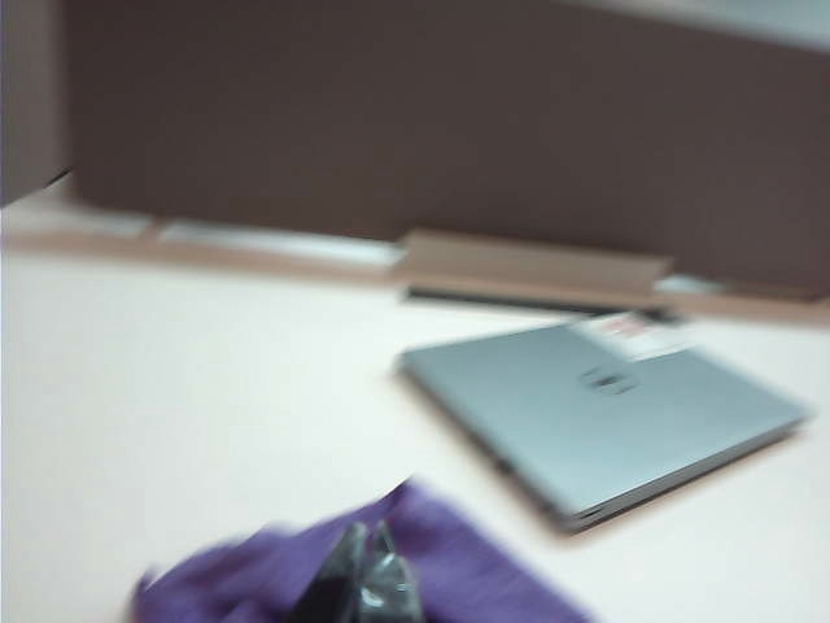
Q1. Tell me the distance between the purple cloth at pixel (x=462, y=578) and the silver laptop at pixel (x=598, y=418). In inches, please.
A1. About 8.1 in, straight-line.

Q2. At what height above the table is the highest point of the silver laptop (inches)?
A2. Its top is 0.8 in up.

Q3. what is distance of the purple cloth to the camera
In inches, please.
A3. Close to 12.7 in.

